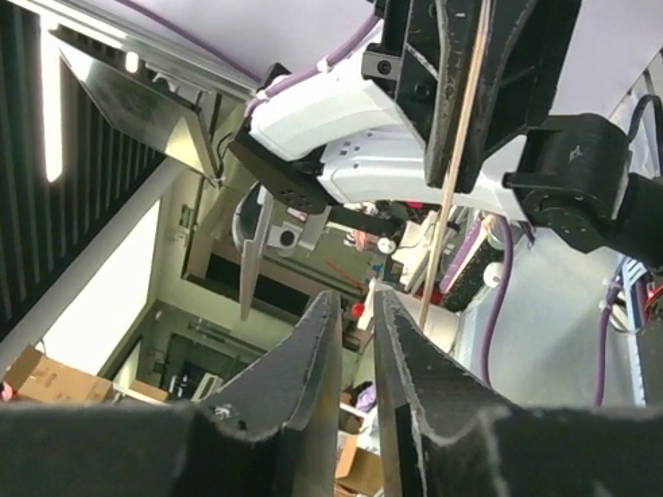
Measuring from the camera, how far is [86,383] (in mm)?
3514

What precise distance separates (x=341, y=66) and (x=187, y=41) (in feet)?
1.557

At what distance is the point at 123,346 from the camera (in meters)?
4.606

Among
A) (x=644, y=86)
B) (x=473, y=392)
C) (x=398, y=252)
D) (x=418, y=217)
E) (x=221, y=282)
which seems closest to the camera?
(x=473, y=392)

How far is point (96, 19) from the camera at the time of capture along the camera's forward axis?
31.79 inches

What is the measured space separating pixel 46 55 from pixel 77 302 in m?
1.903

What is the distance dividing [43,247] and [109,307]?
0.679 meters

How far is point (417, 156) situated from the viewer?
0.492 metres

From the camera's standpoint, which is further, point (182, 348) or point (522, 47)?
point (182, 348)

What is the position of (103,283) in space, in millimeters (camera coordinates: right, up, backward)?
(-1745, -266, -4568)

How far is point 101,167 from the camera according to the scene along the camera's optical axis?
4.363 meters

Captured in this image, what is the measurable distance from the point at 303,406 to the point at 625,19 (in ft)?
2.349

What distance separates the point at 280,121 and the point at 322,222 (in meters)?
0.460

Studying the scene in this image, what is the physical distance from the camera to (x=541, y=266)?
0.740m

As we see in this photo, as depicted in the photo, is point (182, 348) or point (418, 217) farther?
point (182, 348)

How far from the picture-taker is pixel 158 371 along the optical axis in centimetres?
468.4

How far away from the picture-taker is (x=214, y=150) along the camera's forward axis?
0.873 metres

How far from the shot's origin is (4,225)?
3737mm

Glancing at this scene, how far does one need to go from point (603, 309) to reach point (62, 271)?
15.044 ft

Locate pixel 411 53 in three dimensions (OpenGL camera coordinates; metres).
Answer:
(0.031, 0.075, -0.219)

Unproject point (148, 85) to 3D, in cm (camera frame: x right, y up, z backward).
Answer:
(-22.5, 20.3, -72.8)

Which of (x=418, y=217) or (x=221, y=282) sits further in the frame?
(x=221, y=282)

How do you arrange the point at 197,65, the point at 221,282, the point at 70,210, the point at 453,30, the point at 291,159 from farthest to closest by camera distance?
the point at 221,282, the point at 70,210, the point at 197,65, the point at 291,159, the point at 453,30
